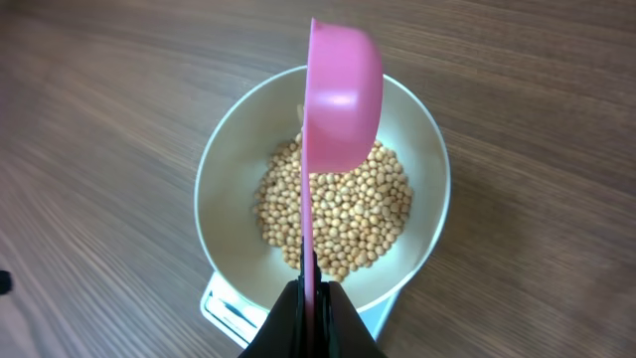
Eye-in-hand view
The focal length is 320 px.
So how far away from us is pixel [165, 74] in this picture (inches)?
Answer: 16.7 inches
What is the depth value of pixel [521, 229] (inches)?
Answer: 9.8 inches
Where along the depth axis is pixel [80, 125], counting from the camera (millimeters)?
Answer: 450 millimeters
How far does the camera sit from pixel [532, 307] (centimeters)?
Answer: 23.2 centimeters
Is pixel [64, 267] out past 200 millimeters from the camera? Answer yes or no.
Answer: yes
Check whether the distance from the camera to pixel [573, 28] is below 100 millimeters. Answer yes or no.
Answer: no
